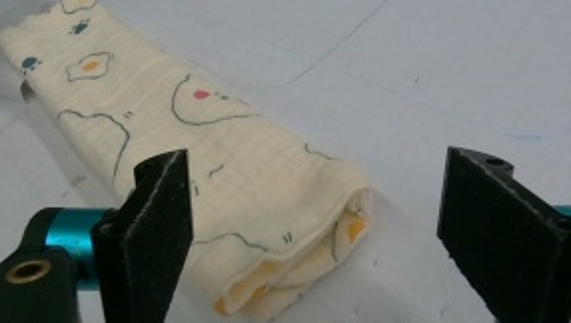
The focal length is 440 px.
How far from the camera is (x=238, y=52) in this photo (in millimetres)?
269

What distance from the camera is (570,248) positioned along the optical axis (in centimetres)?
6.7

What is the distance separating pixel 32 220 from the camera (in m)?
0.078

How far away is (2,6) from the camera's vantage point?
42.2 centimetres

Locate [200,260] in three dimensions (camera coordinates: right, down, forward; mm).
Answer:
(-29, 33, 144)

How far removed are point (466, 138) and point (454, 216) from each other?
0.101 metres

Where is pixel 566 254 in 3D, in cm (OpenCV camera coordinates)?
(4.3, 1.4, 6.7)

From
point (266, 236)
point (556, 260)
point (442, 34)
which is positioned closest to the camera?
point (556, 260)

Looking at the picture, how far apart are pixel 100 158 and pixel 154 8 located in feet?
0.581

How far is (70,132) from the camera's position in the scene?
8.88 inches

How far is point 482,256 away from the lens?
8.8cm

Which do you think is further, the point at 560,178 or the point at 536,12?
the point at 536,12

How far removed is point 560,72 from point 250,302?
16.9 cm

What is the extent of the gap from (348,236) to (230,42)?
169 mm

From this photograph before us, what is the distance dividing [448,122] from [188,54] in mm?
169

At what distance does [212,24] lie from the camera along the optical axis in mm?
299

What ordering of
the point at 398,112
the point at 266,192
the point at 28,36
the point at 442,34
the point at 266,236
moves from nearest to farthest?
the point at 266,236 < the point at 266,192 < the point at 398,112 < the point at 442,34 < the point at 28,36

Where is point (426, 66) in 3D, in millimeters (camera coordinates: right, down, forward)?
(71, -48, 222)

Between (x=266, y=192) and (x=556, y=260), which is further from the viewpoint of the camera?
(x=266, y=192)

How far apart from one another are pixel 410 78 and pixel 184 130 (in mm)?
114

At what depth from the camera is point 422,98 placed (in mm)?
209

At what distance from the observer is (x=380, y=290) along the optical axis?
0.157 m

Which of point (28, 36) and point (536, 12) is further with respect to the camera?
point (28, 36)
